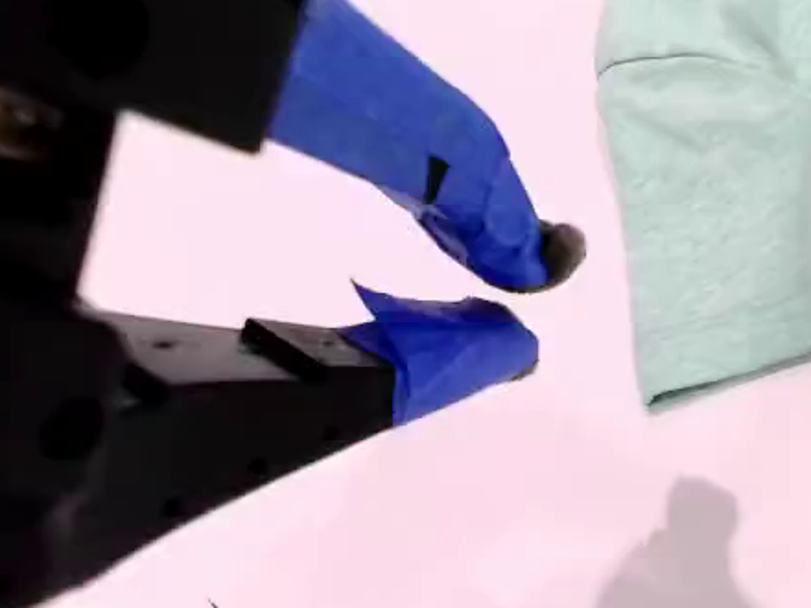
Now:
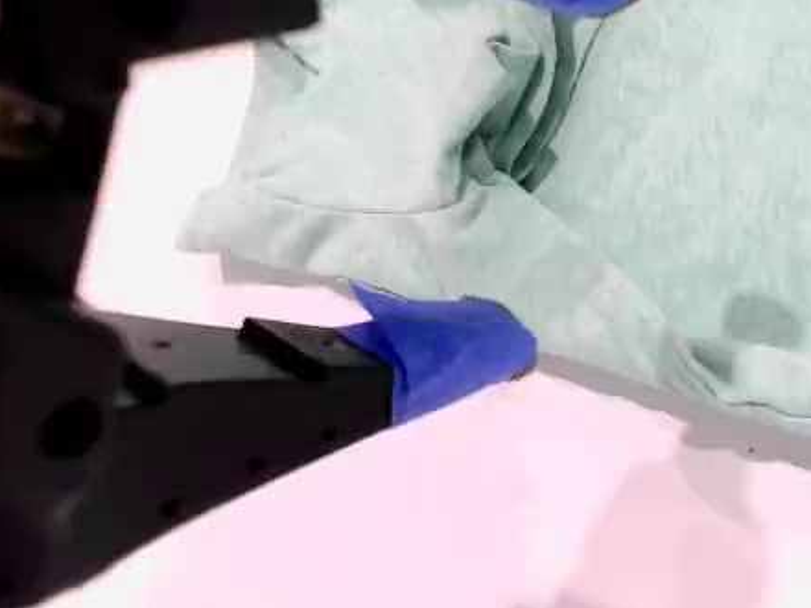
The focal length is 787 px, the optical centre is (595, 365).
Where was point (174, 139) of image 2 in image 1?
[466, 38]
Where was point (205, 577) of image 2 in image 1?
[438, 530]
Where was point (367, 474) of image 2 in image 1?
[668, 452]
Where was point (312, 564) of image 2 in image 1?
[578, 545]
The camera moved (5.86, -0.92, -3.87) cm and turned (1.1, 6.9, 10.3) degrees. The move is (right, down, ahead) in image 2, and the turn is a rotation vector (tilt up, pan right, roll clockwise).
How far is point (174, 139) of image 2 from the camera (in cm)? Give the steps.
Match in image 1: (466, 38)
Lens distortion: too large to triangulate
Depth by eye: about 28.6 cm
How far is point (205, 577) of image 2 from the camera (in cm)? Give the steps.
Match in image 1: (438, 530)
Lens distortion: too large to triangulate
Depth by eye: about 23.5 cm
